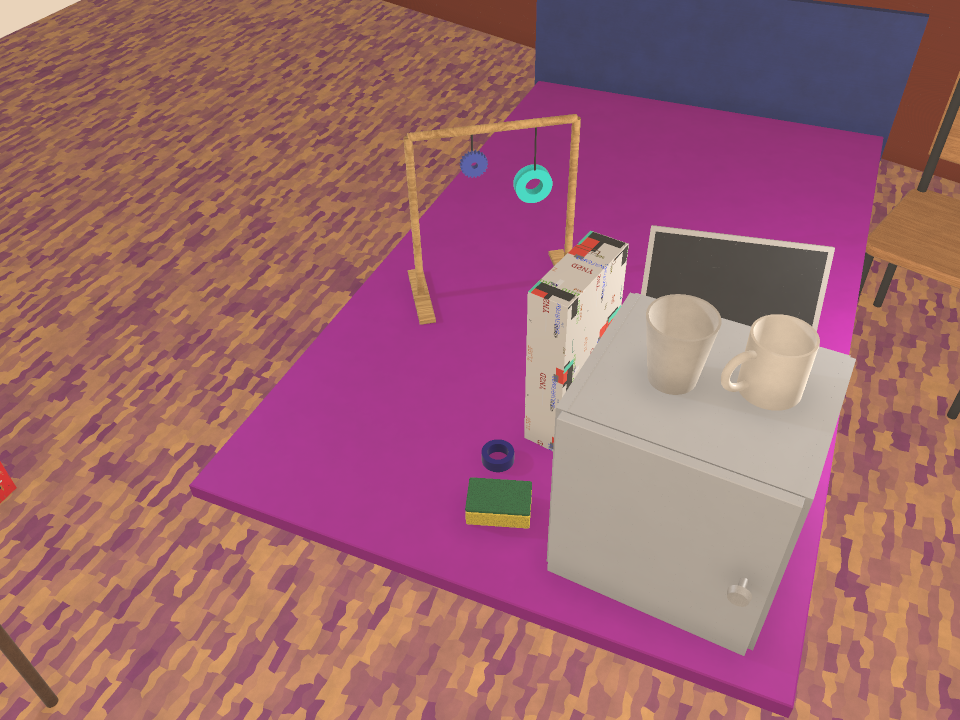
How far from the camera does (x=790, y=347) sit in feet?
3.138

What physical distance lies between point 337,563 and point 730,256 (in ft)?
4.299

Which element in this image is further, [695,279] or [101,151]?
[101,151]

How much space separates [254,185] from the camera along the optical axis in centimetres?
359.7

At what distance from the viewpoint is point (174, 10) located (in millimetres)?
5153

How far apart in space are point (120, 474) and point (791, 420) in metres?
2.055

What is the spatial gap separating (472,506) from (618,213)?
86.2 centimetres

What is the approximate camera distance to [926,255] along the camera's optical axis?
2.355 m

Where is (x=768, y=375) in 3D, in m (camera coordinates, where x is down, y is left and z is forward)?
(0.017, -0.314, 0.909)

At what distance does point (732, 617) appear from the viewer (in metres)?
1.006

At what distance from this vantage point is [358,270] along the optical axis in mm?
3129

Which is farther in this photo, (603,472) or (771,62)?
(771,62)

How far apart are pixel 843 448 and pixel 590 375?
1.741 m

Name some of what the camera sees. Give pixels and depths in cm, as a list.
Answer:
- gear [470,159]: 140.4 cm
- cup [674,355]: 90.9 cm

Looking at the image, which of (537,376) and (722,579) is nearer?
(722,579)

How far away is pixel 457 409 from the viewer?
1373 millimetres

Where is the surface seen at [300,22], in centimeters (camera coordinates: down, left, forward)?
(-200.8, 106.8, 496.7)

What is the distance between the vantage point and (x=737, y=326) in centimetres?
104.7
